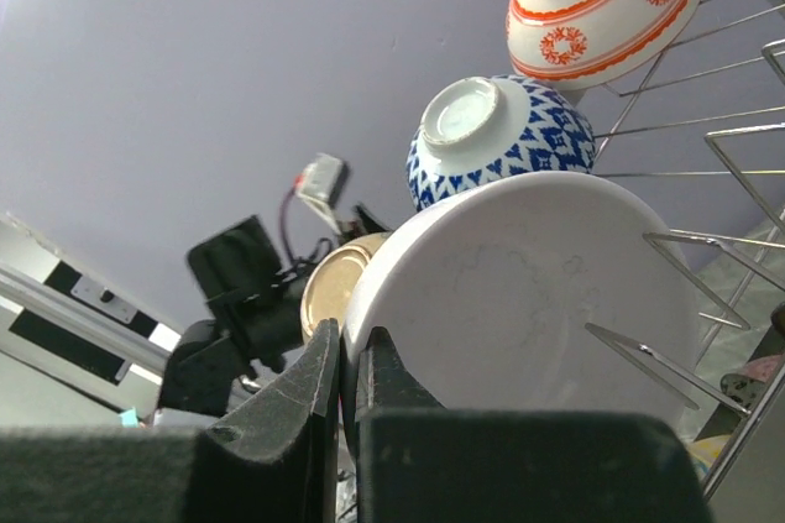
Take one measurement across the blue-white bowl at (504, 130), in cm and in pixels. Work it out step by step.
Actual size ≈ 9.9 cm
Edges: (409, 151), (580, 113)
Apparent size = √((580 − 409)² + (151 − 113)²) = 175 px
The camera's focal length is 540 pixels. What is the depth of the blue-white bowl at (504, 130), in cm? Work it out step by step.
Depth = focal length × actual size ÷ apparent size = 540 × 9.9 ÷ 175 = 30.5 cm
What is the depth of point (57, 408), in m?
3.257
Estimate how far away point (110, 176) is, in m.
0.743
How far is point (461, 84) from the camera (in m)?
0.307
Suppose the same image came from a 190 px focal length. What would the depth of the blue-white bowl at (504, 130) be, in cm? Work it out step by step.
Depth = focal length × actual size ÷ apparent size = 190 × 9.9 ÷ 175 = 10.7 cm
